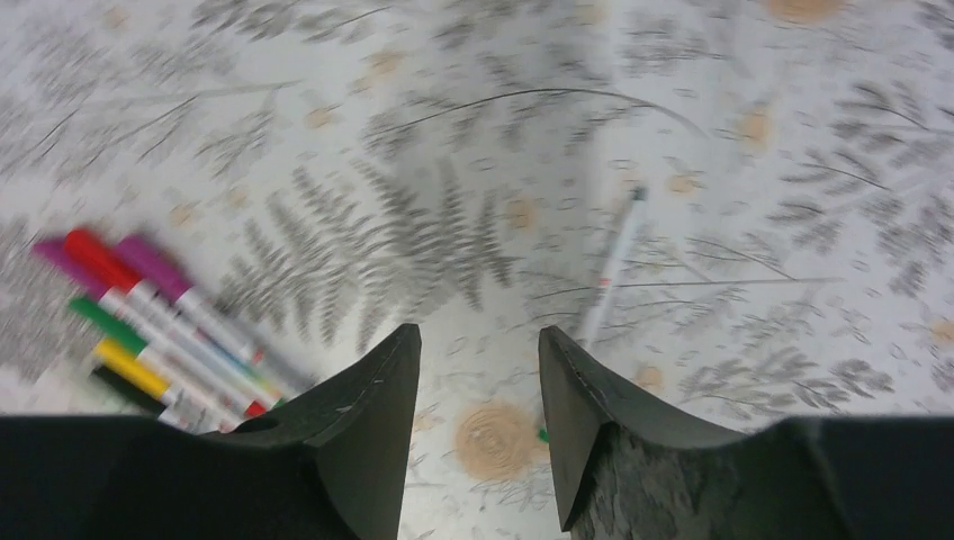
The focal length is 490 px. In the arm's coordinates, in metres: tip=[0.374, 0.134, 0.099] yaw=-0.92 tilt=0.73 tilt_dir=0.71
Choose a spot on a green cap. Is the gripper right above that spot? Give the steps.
Green cap: at (84, 306)
Spot straight below the gripper: (490, 283)
Error right in the picture: about -0.206 m
Error up in the picture: about -0.011 m
Picture right, in the arm's axes = (cos(yaw), sin(yaw)) = (cos(-0.92), sin(-0.92)) = (0.606, -0.796)
Picture up, in the arm's axes = (-sin(yaw), cos(yaw)) = (0.796, 0.606)
Move = error right * picture right + error up * picture up = -0.206 * (0.606, -0.796) + (-0.011) * (0.796, 0.606) = (-0.134, 0.157) m
Target = tip + move = (0.374, 0.134) + (-0.134, 0.157) = (0.240, 0.291) m
Length of the move = sqrt((-0.134)^2 + 0.157^2) = 0.206 m
Lined up (within 0.02 m)? 0.206 >= 0.02, so no
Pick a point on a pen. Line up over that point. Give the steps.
Pen: at (47, 248)
Spot straight below the gripper: (490, 283)
Error right in the picture: about -0.224 m
Error up in the picture: about 0.018 m
Picture right, in the arm's axes = (cos(yaw), sin(yaw)) = (cos(-0.92), sin(-0.92)) = (0.606, -0.796)
Picture up, in the arm's axes = (-sin(yaw), cos(yaw)) = (0.796, 0.606)
Move = error right * picture right + error up * picture up = -0.224 * (0.606, -0.796) + 0.018 * (0.796, 0.606) = (-0.121, 0.189) m
Target = tip + move = (0.374, 0.134) + (-0.121, 0.189) = (0.253, 0.323) m
Length of the move = sqrt((-0.121)^2 + 0.189^2) = 0.224 m
Lined up before the move (within 0.02 m)? 0.224 >= 0.02, so no
